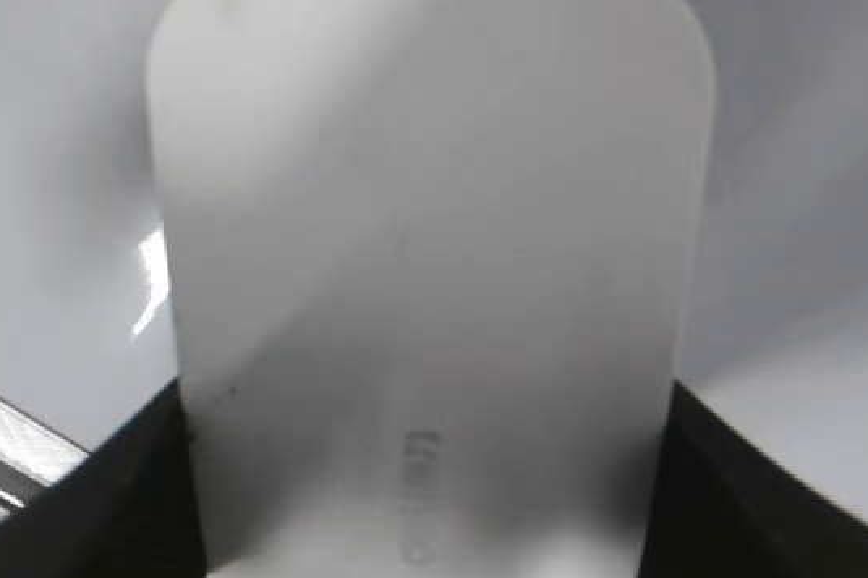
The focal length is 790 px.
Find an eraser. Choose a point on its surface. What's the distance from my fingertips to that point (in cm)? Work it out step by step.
Where the fingertips would meet: pixel (418, 420), depth ≈ 12.1 cm
Eraser: pixel (425, 266), depth ≈ 9.9 cm
Ahead = object depth − fingertip depth = 9.9 − 12.1 = -2.2 cm
Right of the fingertips ≈ 0.1 cm
Down from the fingertips ≈ -2.4 cm
Straight-line distance = √(ahead² + right² + down²) = √((-2.2)² + 0.1² + (-2.4)²) = 3.3 cm
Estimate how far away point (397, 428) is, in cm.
10.7
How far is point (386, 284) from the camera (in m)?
0.100
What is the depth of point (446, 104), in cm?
9.2
